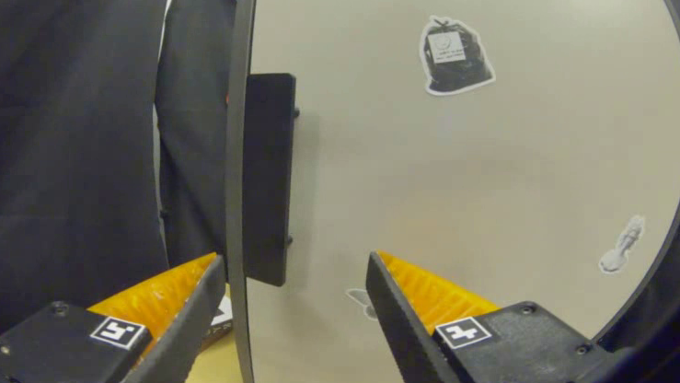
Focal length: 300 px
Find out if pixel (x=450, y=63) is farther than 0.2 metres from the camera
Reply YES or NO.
NO
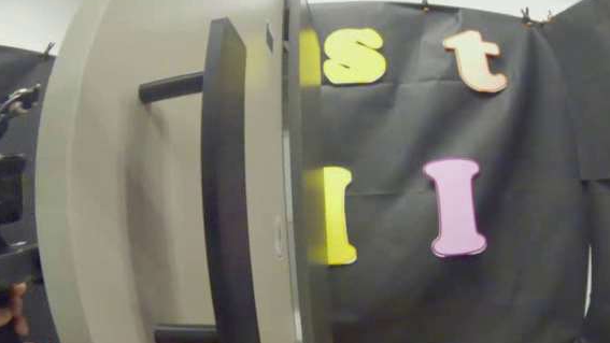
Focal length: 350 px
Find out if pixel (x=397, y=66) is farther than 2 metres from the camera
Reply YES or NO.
NO
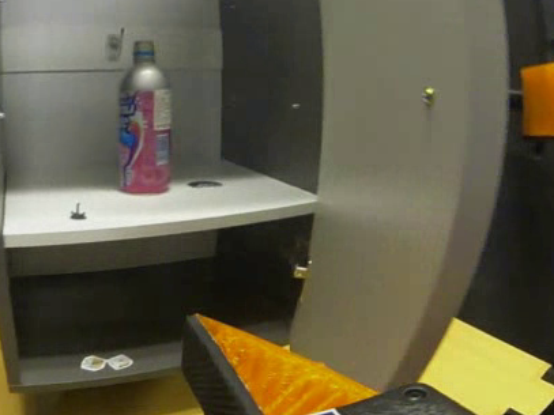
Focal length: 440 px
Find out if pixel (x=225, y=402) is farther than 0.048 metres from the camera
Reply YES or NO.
YES
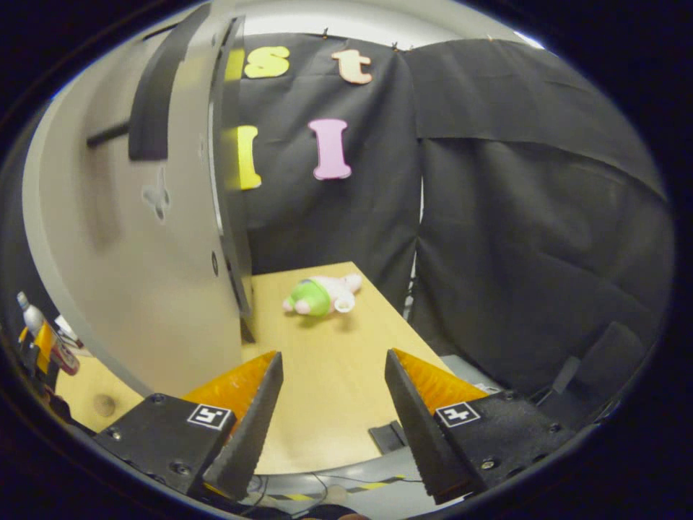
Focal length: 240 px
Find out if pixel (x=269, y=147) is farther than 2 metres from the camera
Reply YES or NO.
NO
